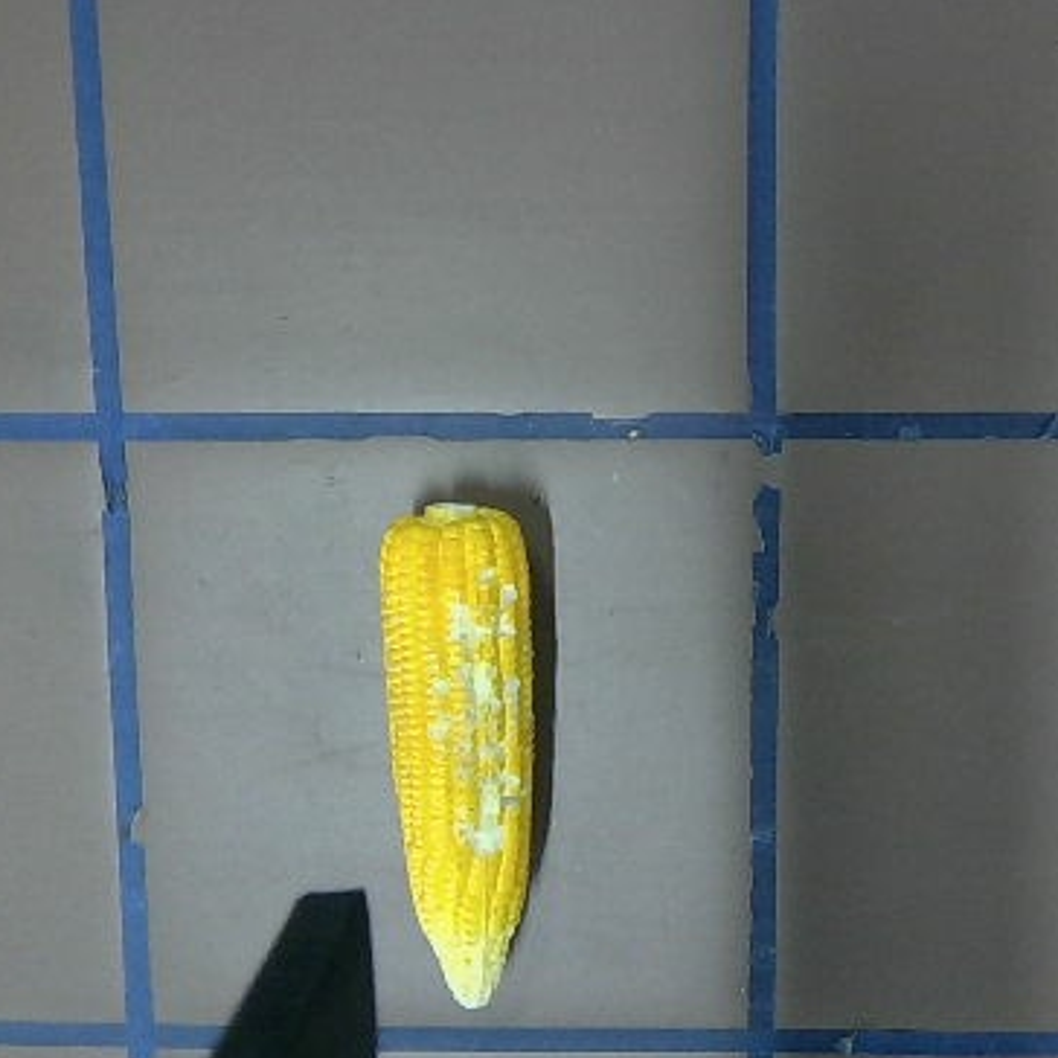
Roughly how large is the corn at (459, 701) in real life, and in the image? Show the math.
Real size: about 18.3 cm
Edge pixels: (451, 503), (472, 1006)
Apparent size = sqrt((472 - 451)^2 + (1006 - 503)^2) = 503 px
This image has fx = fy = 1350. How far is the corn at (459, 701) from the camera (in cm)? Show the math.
Distance from the camera = focal length * real size / apparent size = 1350 * 18.3 / 503 = 49.1 cm
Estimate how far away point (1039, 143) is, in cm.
47.5
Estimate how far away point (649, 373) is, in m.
0.487
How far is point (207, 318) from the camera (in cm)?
48.7
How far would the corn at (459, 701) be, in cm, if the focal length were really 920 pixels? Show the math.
Distance from the camera = focal length * real size / apparent size = 920 * 18.3 / 503 = 33.5 cm
